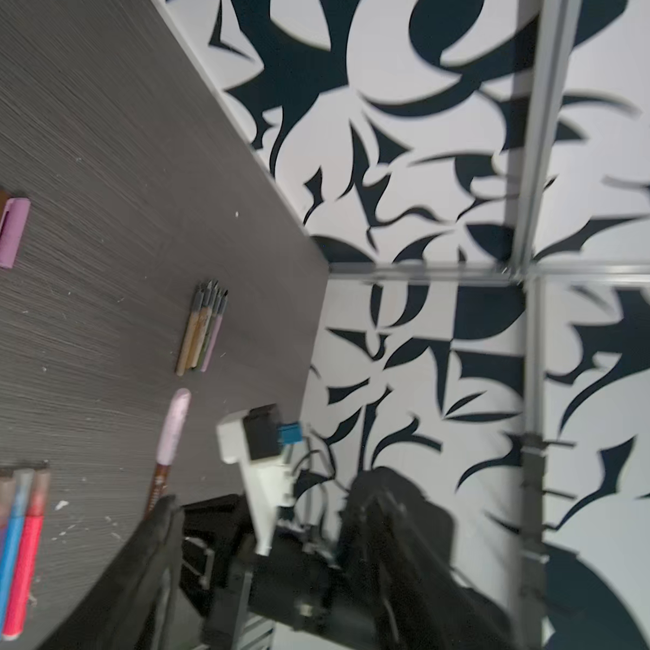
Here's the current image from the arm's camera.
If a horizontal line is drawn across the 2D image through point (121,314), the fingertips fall below it.
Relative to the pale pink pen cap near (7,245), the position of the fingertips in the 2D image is lower.
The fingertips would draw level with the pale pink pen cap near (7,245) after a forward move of 23 cm.
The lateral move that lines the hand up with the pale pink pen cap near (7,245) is 22 cm left.
